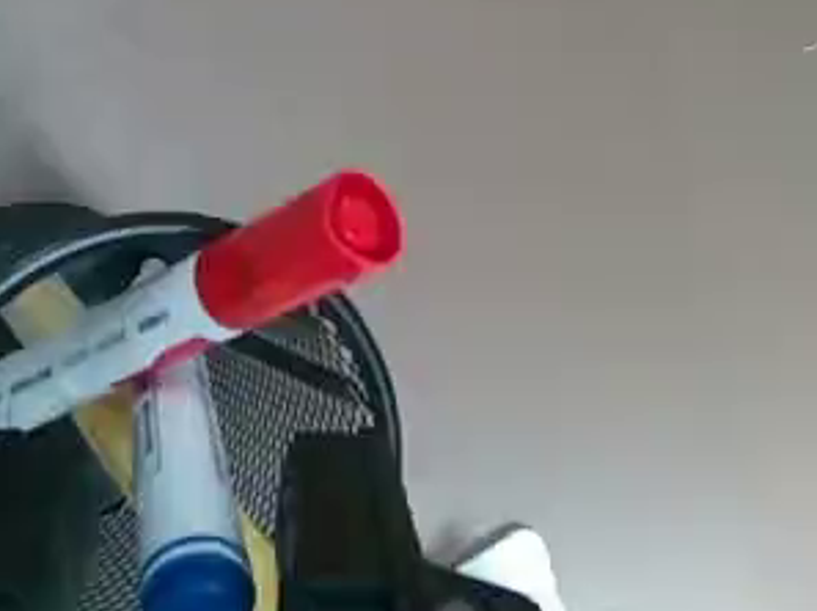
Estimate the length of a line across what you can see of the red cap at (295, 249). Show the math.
Real size ~ 1.4 cm
Edges: (276, 211), (319, 297)
Apparent size = sqrt((319 - 276)**2 + (297 - 211)**2) = 96 px
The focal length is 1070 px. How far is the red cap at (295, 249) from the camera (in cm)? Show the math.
Distance = focal length * real size / apparent size = 1070 * 1.4 / 96 = 15.6 cm
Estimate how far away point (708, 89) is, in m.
0.347
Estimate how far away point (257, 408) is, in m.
0.219
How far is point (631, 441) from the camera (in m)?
0.335
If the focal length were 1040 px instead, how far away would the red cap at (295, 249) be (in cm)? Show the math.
Distance = focal length * real size / apparent size = 1040 * 1.4 / 96 = 15.2 cm
